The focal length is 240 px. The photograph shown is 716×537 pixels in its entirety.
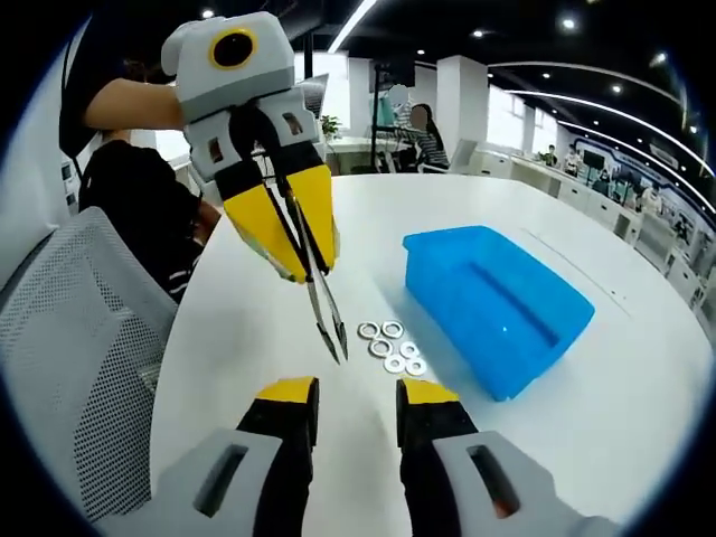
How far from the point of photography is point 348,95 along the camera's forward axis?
10.928ft

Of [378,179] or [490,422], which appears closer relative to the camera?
[490,422]

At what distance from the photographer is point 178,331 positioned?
17.7 centimetres

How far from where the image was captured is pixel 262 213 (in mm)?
90

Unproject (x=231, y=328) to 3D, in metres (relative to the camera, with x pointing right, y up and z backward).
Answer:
(-0.117, -0.050, -0.189)

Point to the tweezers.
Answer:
(340, 335)

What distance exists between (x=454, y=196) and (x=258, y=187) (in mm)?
550

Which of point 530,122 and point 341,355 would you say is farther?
point 530,122

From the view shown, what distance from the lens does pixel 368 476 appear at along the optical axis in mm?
97

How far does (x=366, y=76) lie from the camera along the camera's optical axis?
10.396 ft

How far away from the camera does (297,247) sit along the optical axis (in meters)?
0.093

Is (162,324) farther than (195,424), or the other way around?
(162,324)

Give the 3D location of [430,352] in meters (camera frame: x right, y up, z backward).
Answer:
(0.056, -0.063, -0.173)

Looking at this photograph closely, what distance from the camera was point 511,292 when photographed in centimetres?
22.1

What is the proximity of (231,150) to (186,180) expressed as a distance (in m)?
4.201

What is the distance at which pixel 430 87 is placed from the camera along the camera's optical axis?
338.9 centimetres

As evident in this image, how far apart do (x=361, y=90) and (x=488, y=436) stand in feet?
15.247

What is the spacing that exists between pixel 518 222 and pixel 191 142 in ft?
1.795
